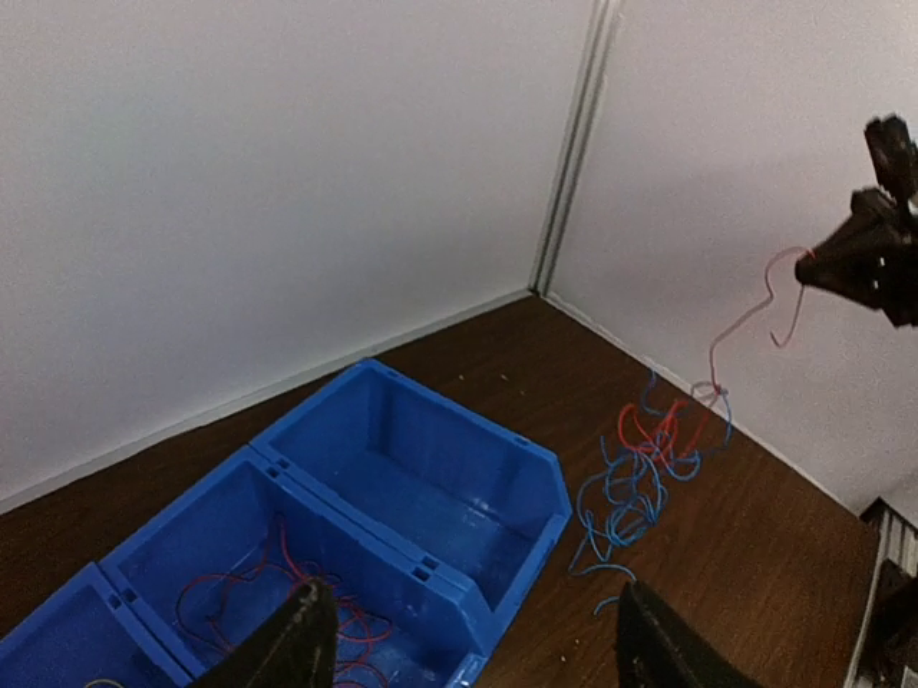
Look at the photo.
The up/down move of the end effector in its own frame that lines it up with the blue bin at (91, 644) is 7.6 inches down.
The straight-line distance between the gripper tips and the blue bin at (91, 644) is 13.3 inches.
